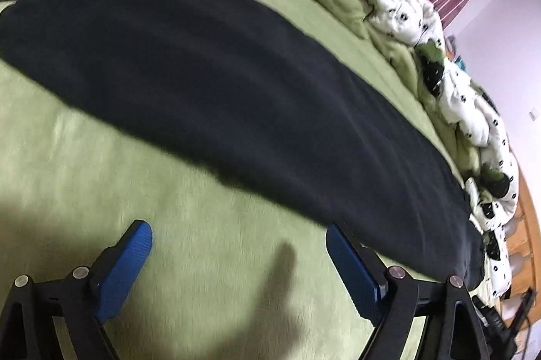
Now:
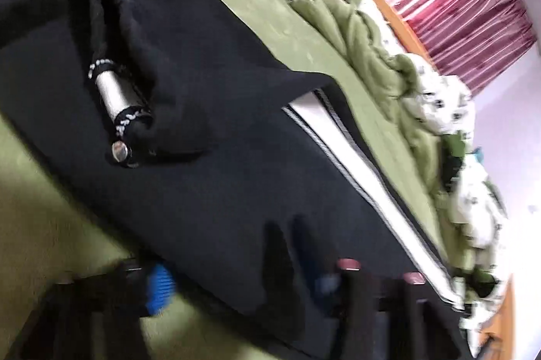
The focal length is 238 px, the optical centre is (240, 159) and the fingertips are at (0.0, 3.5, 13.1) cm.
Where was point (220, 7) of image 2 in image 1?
out of view
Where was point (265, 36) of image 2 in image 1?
out of view
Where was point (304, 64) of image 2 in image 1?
[270, 1]
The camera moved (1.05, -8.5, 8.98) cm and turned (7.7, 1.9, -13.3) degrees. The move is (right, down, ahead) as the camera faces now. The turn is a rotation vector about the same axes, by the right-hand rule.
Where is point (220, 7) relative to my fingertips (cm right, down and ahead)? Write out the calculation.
Same point in image 1: out of view, so can't triangulate
Depth by eye ≈ 18.1 cm
Right of the camera ≈ -1.7 cm
Down from the camera ≈ -13.6 cm
Offset = (right, down, depth) − fingertips = (-1.7, -13.6, 18.1) − (0.0, 3.5, 13.1) = (-1.7, -17.1, 5.0) cm
Would the fingertips close on that exact spot? no
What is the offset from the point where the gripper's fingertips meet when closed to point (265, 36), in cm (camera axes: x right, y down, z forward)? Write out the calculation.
Same point in image 1: out of view, so can't triangulate
Depth by eye ≈ 26.9 cm
Right of the camera ≈ 3.2 cm
Down from the camera ≈ -15.5 cm
Offset = (right, down, depth) − fingertips = (3.2, -15.5, 26.9) − (0.0, 3.5, 13.1) = (3.2, -19.0, 13.8) cm
Would the fingertips close on that exact spot? no
